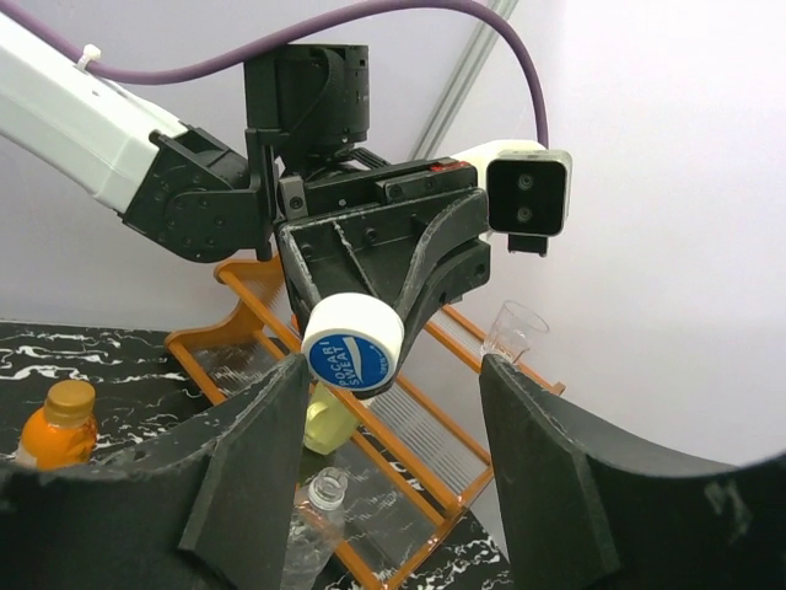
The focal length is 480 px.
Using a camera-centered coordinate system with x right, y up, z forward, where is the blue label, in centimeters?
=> [-1.6, -1.8, 14.4]
